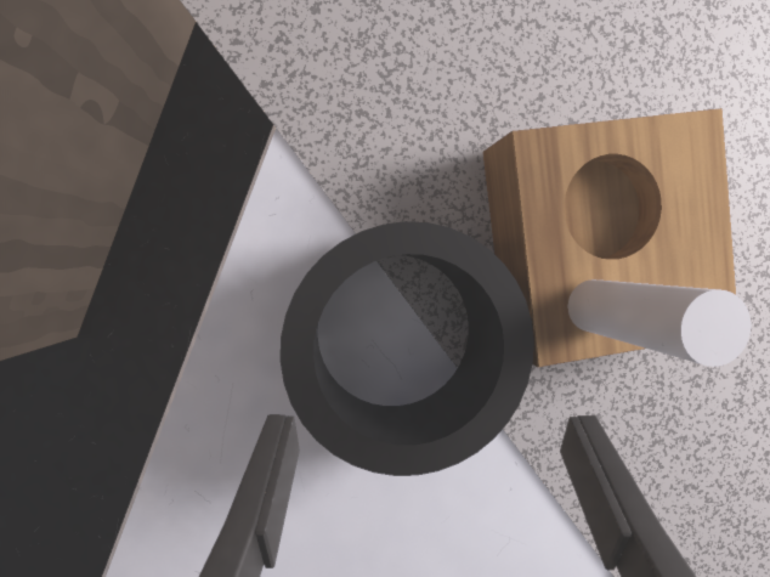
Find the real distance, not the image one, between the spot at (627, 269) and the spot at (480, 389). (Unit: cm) 8.4 cm.
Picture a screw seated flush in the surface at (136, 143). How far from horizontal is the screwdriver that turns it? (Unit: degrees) 0 deg.
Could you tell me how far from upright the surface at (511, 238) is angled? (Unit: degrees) 0 deg.
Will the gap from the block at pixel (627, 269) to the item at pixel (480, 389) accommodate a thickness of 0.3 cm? Yes.
